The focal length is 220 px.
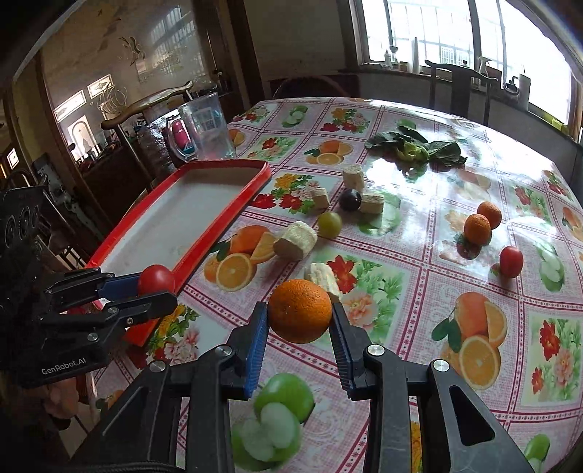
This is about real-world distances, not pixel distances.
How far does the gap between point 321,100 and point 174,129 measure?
391 mm

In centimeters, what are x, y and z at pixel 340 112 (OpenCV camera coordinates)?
(9.5, -30.6, 42.2)

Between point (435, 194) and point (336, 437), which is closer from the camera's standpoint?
point (336, 437)

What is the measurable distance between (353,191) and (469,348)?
204 mm

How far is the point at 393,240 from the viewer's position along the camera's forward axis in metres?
0.220

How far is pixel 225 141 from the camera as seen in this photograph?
1.255 feet

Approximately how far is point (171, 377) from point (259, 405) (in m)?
0.099

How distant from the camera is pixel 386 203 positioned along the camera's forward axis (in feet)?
0.850

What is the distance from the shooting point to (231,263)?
233 mm

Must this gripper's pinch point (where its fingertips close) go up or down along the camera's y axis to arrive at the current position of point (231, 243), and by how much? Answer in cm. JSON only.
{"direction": "up", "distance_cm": 4.4}

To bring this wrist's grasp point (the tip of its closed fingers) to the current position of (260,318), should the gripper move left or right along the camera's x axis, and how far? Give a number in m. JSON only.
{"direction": "left", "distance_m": 0.019}

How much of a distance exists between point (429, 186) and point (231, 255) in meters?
0.278

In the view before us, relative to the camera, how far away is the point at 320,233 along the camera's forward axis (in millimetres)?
242

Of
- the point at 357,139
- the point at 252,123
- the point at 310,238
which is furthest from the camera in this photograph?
the point at 252,123

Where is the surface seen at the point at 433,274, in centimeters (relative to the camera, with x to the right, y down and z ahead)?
(13.0, 2.3, 18.5)

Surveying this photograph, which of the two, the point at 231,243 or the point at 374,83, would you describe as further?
the point at 374,83

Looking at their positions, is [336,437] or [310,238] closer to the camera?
[336,437]

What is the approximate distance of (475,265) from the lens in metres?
0.180

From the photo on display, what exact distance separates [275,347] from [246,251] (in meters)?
0.113

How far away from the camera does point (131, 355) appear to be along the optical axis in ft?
0.554

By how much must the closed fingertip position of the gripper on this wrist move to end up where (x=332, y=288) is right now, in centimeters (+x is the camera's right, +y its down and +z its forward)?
(2.7, -0.7, 4.2)

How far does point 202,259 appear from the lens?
24.4 centimetres

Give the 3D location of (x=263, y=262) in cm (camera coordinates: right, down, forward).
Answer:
(-3.5, 1.2, 22.7)

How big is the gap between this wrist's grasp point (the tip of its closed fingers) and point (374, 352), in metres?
0.060

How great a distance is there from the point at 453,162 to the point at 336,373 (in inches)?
13.99

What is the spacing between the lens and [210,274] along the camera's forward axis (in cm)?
22.7

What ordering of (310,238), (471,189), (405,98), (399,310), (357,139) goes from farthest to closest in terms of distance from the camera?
(405,98), (357,139), (471,189), (310,238), (399,310)
